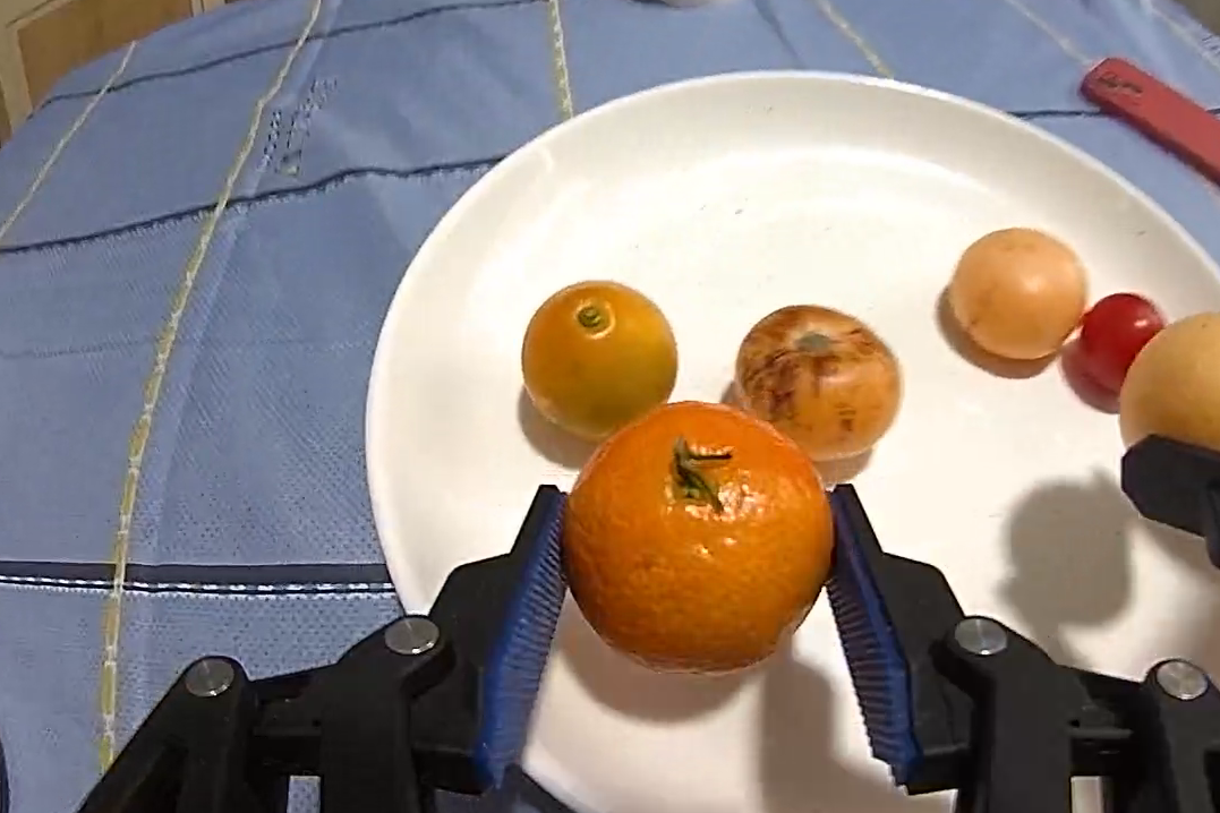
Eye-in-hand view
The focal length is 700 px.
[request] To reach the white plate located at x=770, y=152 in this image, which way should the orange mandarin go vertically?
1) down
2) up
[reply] 2
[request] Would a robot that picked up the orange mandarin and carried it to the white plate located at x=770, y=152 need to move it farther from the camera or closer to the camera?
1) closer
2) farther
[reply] 2
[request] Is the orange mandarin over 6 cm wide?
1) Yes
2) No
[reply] 2
